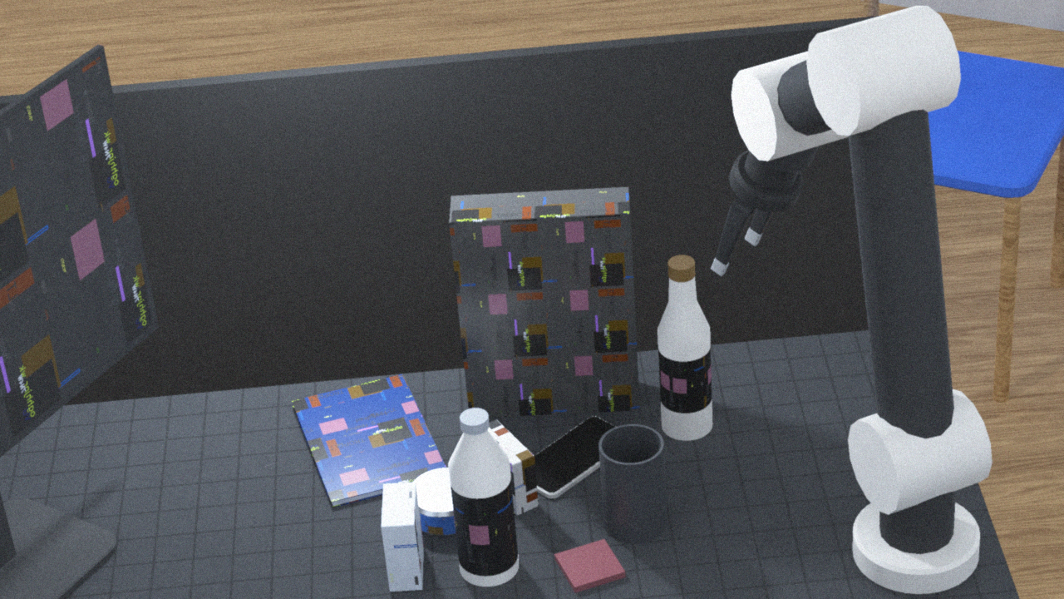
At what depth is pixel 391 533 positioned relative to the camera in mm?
2457

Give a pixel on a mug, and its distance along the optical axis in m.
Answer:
[632,483], 2.494 m

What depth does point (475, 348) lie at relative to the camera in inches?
105.82

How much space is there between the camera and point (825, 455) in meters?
2.647

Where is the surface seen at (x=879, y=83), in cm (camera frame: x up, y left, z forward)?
(20.6, -33.2, 219.3)

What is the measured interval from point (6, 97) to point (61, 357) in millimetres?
527

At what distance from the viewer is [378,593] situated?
8.215 feet

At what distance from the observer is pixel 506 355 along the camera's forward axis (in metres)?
2.694

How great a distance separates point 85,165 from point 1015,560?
1884 mm

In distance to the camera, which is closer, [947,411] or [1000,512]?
[947,411]

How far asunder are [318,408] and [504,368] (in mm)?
238

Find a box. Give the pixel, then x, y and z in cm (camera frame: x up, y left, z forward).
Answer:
(546,301), at (-0.2, -1.7, 264.9)

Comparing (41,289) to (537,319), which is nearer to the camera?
(41,289)

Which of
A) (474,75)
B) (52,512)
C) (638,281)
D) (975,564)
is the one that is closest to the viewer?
(975,564)

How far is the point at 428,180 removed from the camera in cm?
303.0

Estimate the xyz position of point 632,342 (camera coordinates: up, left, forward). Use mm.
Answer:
(-50, -117, 2681)

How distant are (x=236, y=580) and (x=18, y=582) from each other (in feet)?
0.793

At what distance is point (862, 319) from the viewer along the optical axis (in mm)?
3207

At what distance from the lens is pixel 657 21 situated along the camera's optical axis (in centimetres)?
535.5
